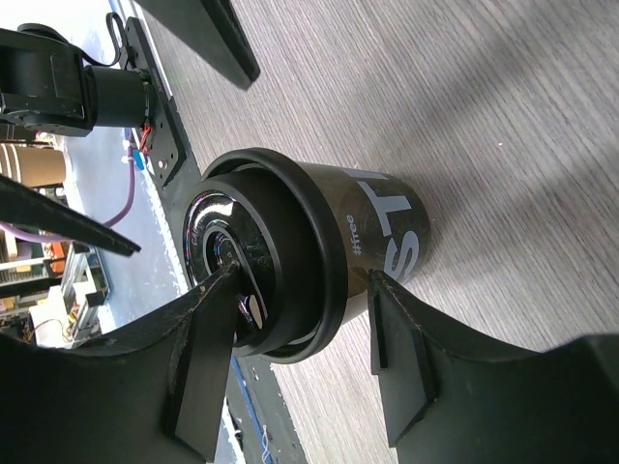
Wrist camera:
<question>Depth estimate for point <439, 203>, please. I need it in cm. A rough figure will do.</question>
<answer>20 cm.</answer>
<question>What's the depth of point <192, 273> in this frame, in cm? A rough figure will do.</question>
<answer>17 cm.</answer>
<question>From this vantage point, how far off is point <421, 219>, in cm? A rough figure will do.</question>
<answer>19 cm.</answer>
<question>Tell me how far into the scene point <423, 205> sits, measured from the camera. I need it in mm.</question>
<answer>203 mm.</answer>
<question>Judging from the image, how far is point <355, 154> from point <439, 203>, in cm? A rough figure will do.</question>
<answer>6 cm.</answer>
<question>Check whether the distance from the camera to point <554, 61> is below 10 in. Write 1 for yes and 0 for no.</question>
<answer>1</answer>
